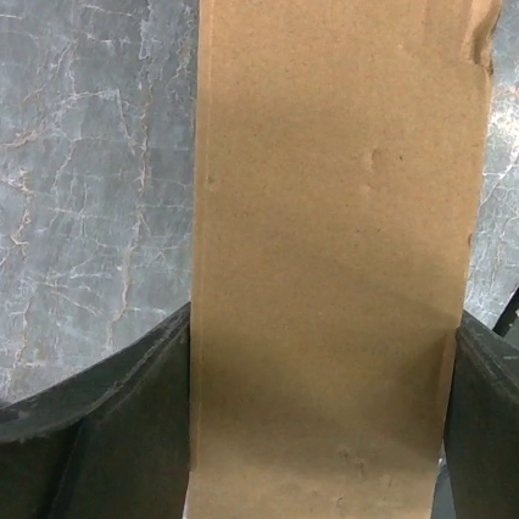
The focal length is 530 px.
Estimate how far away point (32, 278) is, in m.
0.308
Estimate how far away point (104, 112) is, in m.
0.289
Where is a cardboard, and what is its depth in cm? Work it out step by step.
Location: (345, 34)
Opposite edges: (194, 237), (469, 246)
Apparent span = sqrt((469 - 194)**2 + (246 - 237)**2) = 275 px
Real span ~ 6.0 cm
Depth = focal length * real span / apparent span = 530 * 6.0 / 275 = 11.6 cm
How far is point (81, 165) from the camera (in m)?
0.295
